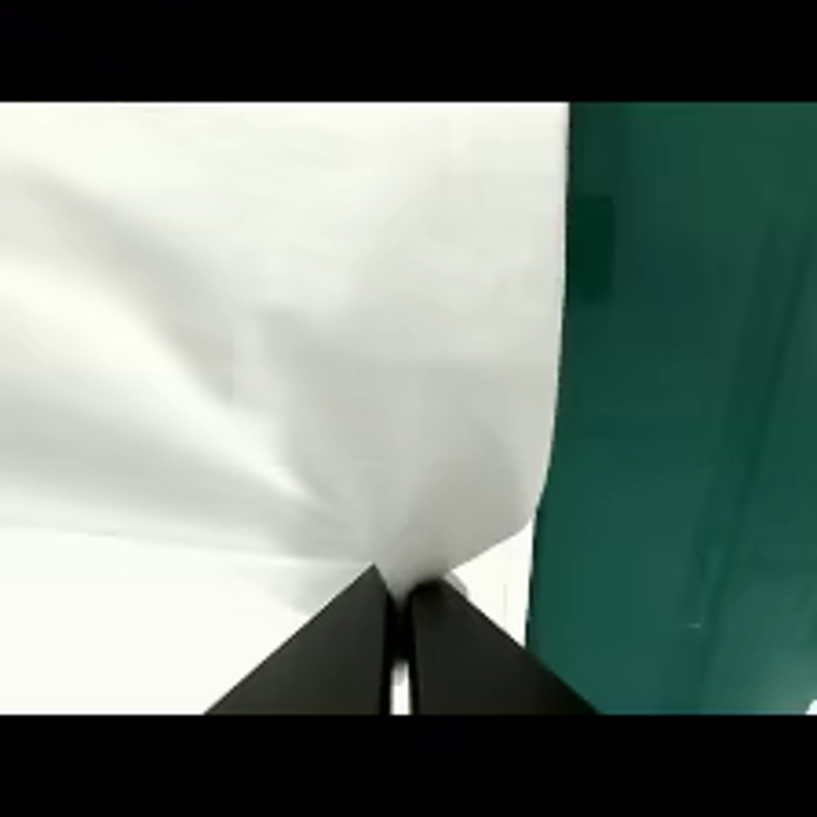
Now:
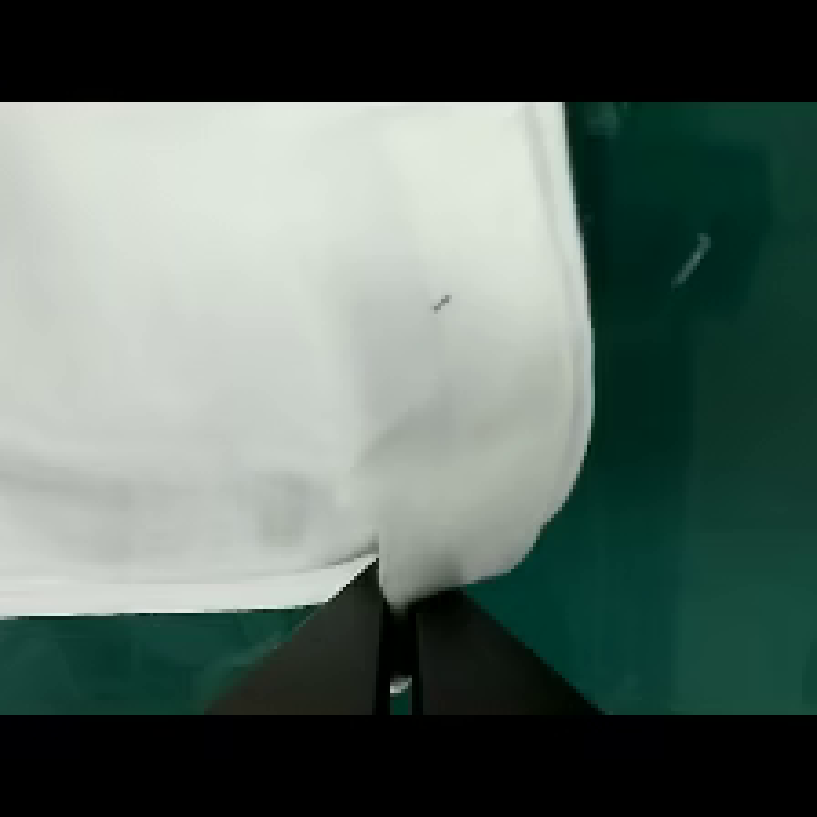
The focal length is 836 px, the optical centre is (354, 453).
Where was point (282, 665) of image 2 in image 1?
on the gripper
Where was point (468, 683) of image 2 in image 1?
on the gripper
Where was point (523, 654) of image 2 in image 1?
on the gripper
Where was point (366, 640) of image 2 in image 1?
on the gripper
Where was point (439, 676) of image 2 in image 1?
on the gripper
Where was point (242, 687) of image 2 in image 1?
on the gripper
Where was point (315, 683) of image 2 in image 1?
on the gripper
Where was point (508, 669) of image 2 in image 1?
on the gripper
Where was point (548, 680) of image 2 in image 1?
on the gripper
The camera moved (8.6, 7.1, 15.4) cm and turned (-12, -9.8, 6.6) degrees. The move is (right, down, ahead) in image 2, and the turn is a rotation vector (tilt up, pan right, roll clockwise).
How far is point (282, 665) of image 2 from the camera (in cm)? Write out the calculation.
Match in image 1: it moves with the camera, so can't triangulate
Depth ≈ 11.7 cm
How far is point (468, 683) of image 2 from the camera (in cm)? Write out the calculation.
Match in image 1: it moves with the camera, so can't triangulate
Depth ≈ 11.1 cm
